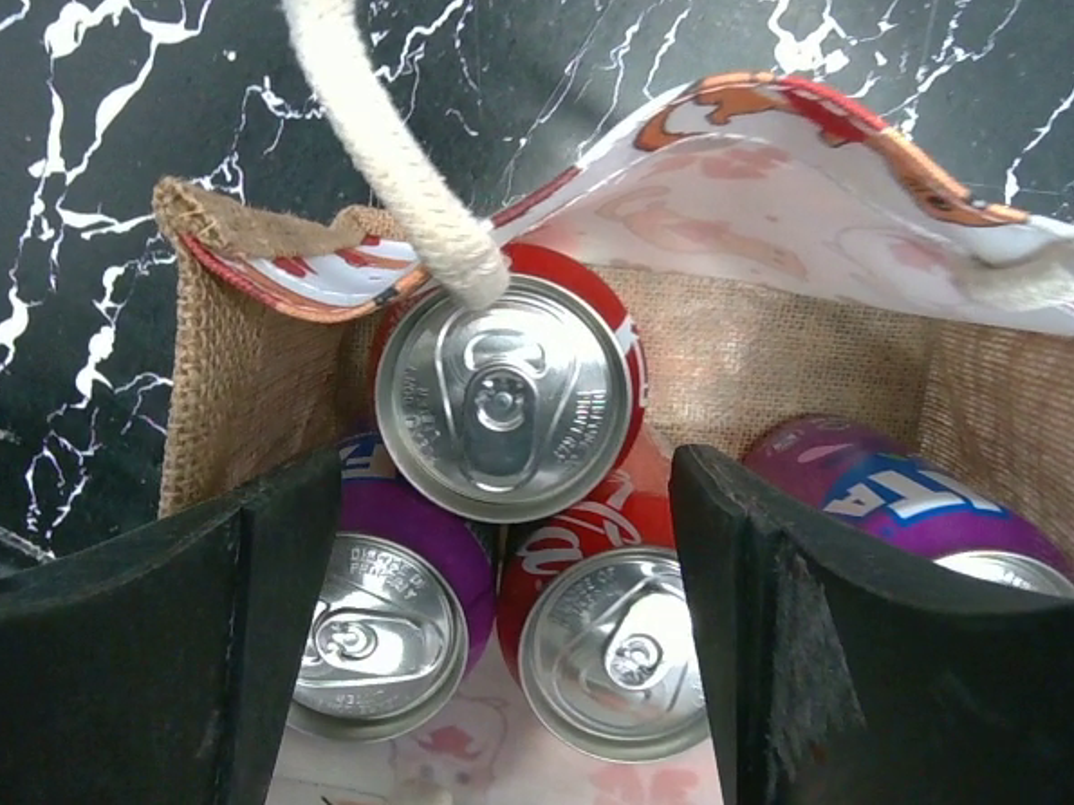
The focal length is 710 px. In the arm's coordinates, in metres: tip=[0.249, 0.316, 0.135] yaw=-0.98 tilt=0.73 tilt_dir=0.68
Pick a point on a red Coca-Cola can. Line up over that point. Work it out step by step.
Red Coca-Cola can: at (509, 403)
Spot straight below the gripper: (506, 457)
Offset right in the image: about 0.001 m
Offset up in the image: about 0.012 m
Image right, in the arm's axes = (cos(yaw), sin(yaw)) = (cos(-0.98), sin(-0.98)) = (0.557, -0.830)
Image up, in the arm's axes = (-sin(yaw), cos(yaw)) = (0.830, 0.557)
Move = offset right * image right + offset up * image up = 0.001 * (0.557, -0.830) + 0.012 * (0.830, 0.557) = (0.011, 0.006) m
New position = tip + move = (0.249, 0.316) + (0.011, 0.006) = (0.260, 0.322) m
Length of the move = sqrt(0.011^2 + 0.006^2) = 0.013 m
Lined up before moving (within 0.02 m)? 0.013 < 0.02, so yes
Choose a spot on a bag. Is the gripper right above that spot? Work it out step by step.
Bag: at (798, 264)
Spot straight below the gripper: (506, 457)
Offset right in the image: about 0.080 m
Offset up in the image: about 0.042 m
Image right, in the arm's axes = (cos(yaw), sin(yaw)) = (cos(-0.98), sin(-0.98)) = (0.557, -0.830)
Image up, in the arm's axes = (-sin(yaw), cos(yaw)) = (0.830, 0.557)
Move = offset right * image right + offset up * image up = 0.080 * (0.557, -0.830) + 0.042 * (0.830, 0.557) = (0.079, -0.043) m
New position = tip + move = (0.249, 0.316) + (0.079, -0.043) = (0.328, 0.273) m
Length of the move = sqrt(0.079^2 + (-0.043)^2) = 0.090 m
Lined up (within 0.02 m)? 0.090 >= 0.02, so no
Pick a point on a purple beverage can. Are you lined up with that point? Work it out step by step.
Purple beverage can: at (834, 462)
Spot straight below the gripper: (506, 457)
Offset right in the image: about 0.092 m
Offset up in the image: about -0.016 m
Image right, in the arm's axes = (cos(yaw), sin(yaw)) = (cos(-0.98), sin(-0.98)) = (0.557, -0.830)
Image up, in the arm's axes = (-sin(yaw), cos(yaw)) = (0.830, 0.557)
Move = offset right * image right + offset up * image up = 0.092 * (0.557, -0.830) + (-0.016) * (0.830, 0.557) = (0.038, -0.085) m
New position = tip + move = (0.249, 0.316) + (0.038, -0.085) = (0.287, 0.231) m
Length of the move = sqrt(0.038^2 + (-0.085)^2) = 0.093 m
Lined up (within 0.02 m)? 0.093 >= 0.02, so no
